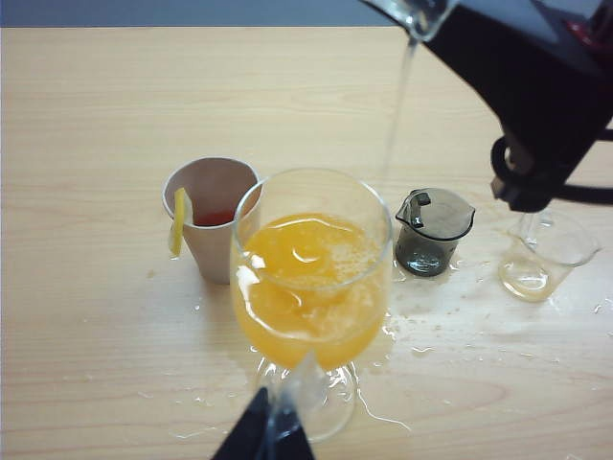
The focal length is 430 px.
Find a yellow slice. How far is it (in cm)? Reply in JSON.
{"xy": [184, 211], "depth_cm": 30.4}
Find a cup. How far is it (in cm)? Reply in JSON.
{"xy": [215, 182], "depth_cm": 36.6}
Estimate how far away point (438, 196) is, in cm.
38.9
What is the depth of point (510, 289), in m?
0.39
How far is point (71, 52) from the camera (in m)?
0.62
